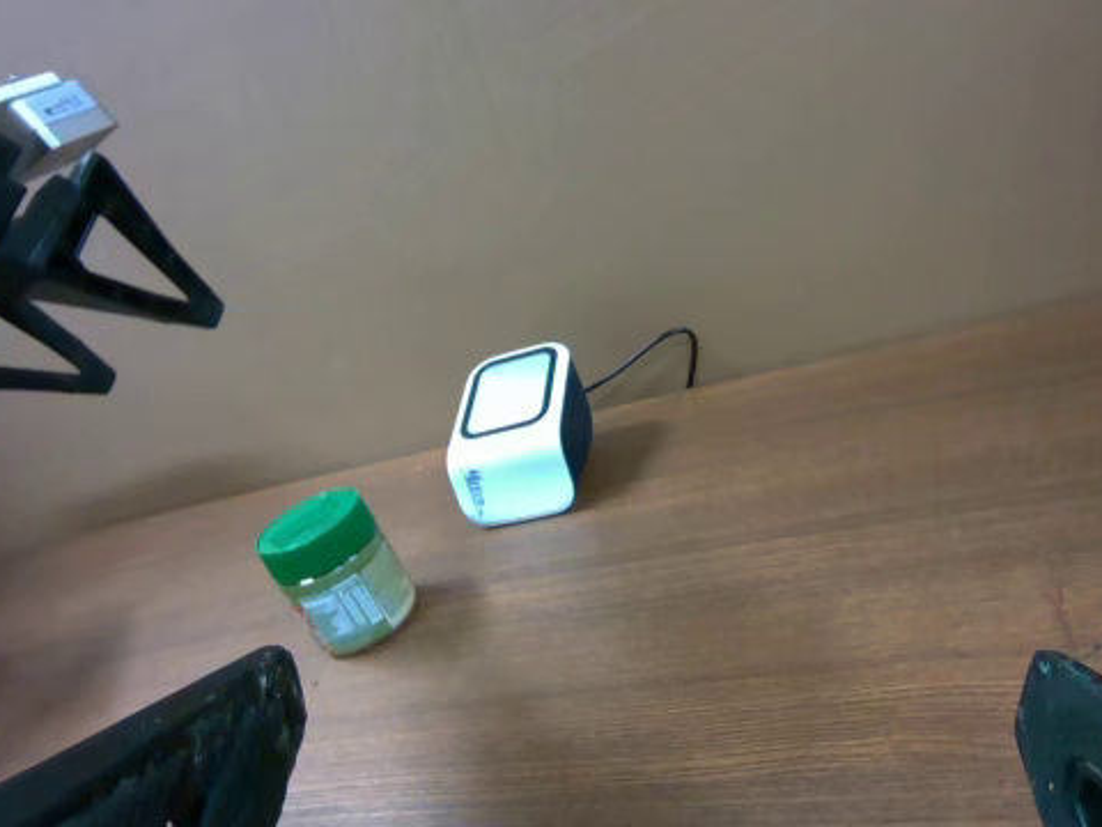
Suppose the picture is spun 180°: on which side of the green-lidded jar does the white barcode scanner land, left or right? Left
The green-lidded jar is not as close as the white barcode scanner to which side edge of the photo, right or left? Right
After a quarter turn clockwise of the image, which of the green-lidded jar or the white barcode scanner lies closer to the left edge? The green-lidded jar
